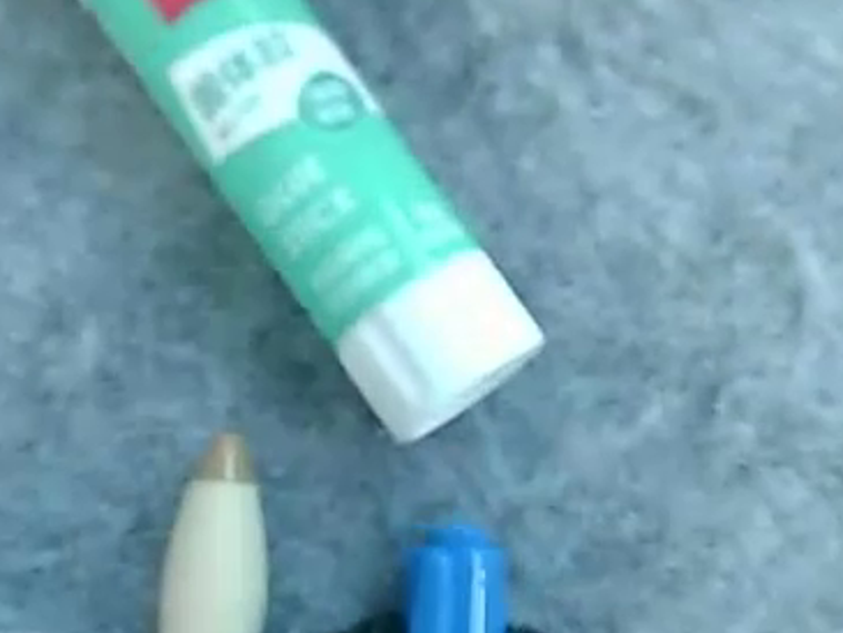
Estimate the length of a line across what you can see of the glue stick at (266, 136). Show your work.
True size ≈ 2.0 cm
Edges: (211, 176), (356, 73)
Size in the image = √((356 − 211)² + (176 − 73)²) = 178 px
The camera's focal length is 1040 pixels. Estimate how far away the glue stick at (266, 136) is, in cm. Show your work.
Distance = focal length × true size / size in the image = 1040 × 2.0 / 178 = 11.7 cm
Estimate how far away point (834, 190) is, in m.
0.136
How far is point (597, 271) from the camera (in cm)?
13.0
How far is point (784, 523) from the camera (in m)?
0.130
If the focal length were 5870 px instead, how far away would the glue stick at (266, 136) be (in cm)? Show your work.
Distance = focal length × true size / size in the image = 5870 × 2.0 / 178 = 66.0 cm
